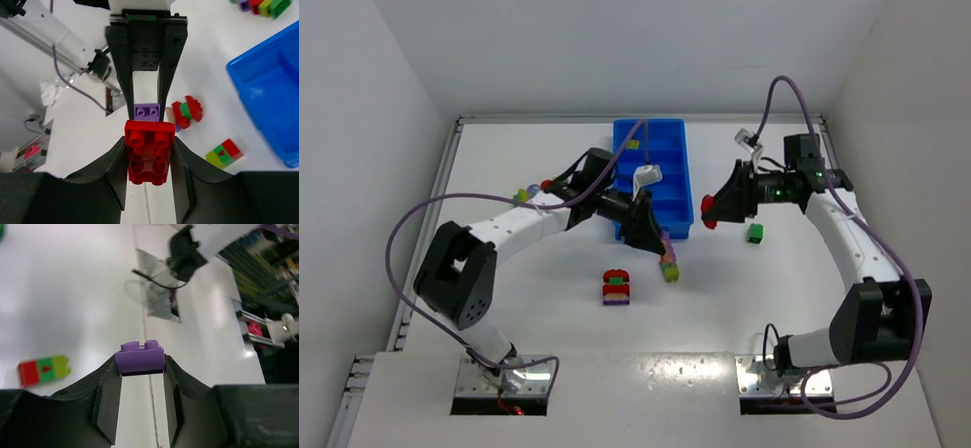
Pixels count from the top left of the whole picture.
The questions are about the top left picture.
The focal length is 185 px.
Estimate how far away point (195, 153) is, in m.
0.402
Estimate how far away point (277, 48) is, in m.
0.323
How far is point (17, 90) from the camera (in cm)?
108.1
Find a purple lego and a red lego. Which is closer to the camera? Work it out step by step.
Purple lego: at (147, 112), depth ≈ 21.3 cm
Red lego: at (149, 152), depth ≈ 13.2 cm
Depths: 13.2 < 21.3
Closer: red lego
